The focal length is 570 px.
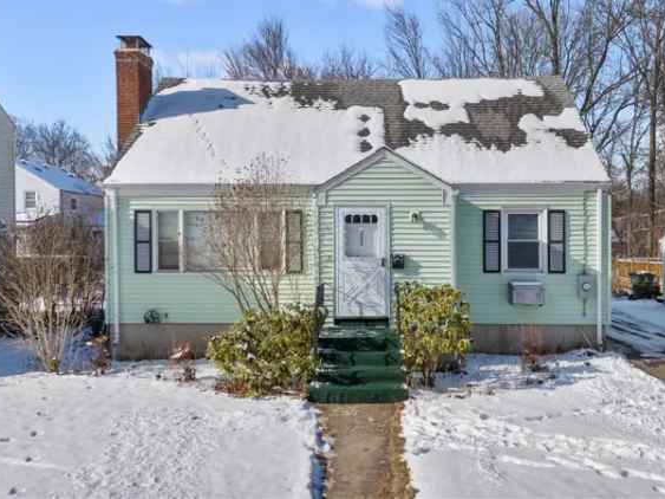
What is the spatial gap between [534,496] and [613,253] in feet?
120

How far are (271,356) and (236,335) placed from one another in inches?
24.6

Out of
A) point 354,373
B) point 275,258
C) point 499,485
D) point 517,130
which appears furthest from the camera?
point 517,130

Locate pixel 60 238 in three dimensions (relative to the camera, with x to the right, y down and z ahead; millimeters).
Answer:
(-5350, -221, 11403)

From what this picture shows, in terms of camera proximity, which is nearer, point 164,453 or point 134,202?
point 164,453

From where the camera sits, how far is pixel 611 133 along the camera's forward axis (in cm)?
2917

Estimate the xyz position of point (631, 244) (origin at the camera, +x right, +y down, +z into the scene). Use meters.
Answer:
(19.38, -0.34, 35.92)

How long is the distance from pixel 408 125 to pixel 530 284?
4445mm

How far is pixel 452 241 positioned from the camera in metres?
10.8

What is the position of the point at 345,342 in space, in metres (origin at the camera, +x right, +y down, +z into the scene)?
(0.23, 1.57, 9.58)

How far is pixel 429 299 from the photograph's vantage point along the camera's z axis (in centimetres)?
921

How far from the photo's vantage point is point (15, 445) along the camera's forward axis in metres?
6.49

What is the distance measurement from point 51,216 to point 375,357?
26.6 feet

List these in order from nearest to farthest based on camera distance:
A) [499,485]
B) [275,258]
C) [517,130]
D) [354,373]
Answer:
[499,485]
[354,373]
[275,258]
[517,130]

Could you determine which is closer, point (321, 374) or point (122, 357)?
point (321, 374)

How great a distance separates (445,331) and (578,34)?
25097 millimetres

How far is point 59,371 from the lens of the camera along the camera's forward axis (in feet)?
33.5

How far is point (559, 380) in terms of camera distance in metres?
9.13

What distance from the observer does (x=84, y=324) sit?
513 inches

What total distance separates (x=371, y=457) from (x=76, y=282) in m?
7.81

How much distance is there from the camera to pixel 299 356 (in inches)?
334

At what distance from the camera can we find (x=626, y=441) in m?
6.32

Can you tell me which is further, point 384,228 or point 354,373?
point 384,228
